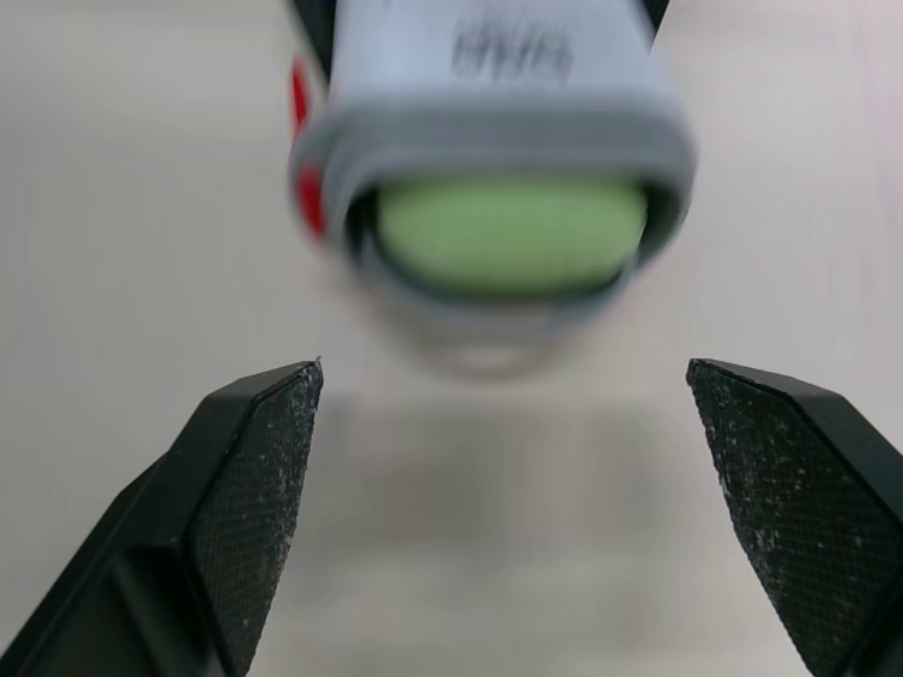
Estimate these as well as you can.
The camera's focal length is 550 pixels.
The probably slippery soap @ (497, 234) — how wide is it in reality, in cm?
2.1 cm
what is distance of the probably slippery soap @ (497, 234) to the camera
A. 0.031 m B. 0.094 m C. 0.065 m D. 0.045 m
B
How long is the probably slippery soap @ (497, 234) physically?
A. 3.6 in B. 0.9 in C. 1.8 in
C
